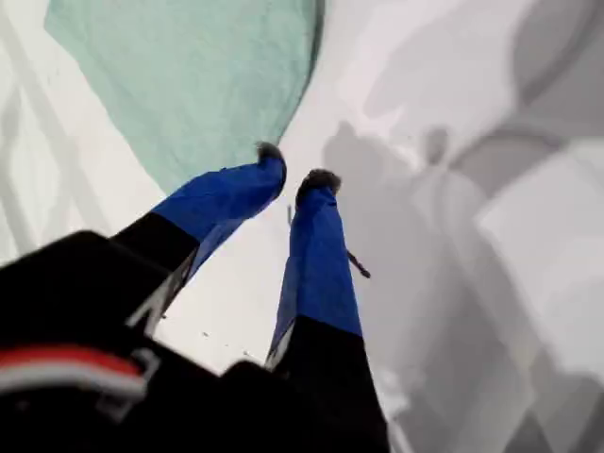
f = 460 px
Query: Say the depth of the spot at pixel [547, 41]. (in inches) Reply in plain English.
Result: The range from the camera to the spot at pixel [547, 41] is 6.7 inches.
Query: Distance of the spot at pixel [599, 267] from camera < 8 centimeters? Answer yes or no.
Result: No.
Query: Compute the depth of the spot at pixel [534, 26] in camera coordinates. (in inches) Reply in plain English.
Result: The distance from the camera to the spot at pixel [534, 26] is 6.8 inches.
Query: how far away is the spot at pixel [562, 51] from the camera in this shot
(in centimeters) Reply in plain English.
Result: The spot at pixel [562, 51] lies at roughly 16.7 centimeters from the camera.
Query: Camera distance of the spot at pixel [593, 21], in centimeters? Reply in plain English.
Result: The depth of the spot at pixel [593, 21] is 16.1 centimeters.
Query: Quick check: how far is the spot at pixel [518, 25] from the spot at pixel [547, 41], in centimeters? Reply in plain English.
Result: The straight-line distance between the spot at pixel [518, 25] and the spot at pixel [547, 41] is 1.3 centimeters.
